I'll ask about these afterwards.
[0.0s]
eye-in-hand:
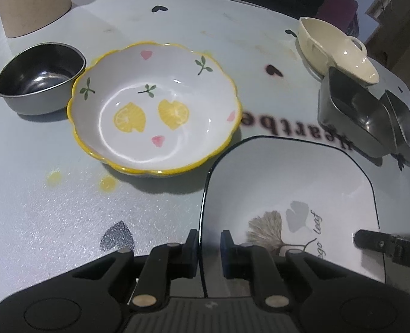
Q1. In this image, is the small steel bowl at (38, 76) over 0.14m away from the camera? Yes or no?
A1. yes

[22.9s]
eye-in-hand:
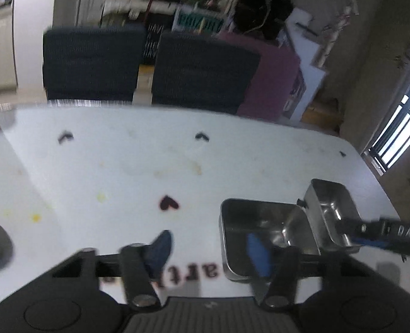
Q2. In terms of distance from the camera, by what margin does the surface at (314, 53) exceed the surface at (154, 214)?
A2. 1.547m

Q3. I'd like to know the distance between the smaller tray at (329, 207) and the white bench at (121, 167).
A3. 0.389m

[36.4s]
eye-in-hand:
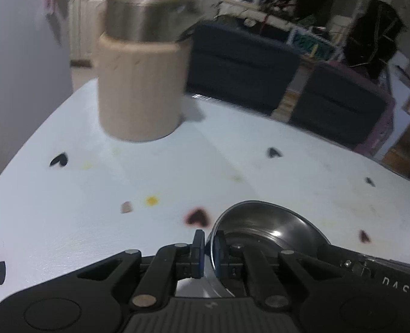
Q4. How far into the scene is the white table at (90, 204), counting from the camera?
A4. 0.257m

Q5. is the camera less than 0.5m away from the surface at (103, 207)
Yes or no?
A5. yes

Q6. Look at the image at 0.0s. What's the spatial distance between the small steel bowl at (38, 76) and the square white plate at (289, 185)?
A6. 0.309m

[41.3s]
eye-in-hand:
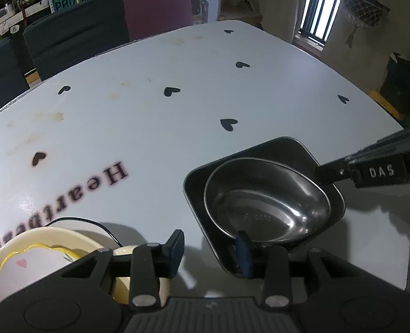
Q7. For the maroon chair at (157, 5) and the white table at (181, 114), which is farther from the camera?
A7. the maroon chair

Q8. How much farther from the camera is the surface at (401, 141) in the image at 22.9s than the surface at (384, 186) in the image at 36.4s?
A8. 1.387m

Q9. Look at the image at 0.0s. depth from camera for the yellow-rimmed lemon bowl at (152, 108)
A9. 0.211m

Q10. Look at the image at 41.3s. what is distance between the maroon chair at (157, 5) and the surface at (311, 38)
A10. 1.800m

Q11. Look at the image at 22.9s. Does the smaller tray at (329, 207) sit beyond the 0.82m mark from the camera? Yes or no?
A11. no

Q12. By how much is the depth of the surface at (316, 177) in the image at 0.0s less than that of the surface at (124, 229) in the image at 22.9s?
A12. 0.061m

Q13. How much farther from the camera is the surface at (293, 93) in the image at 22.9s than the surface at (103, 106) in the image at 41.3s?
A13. 1.850m

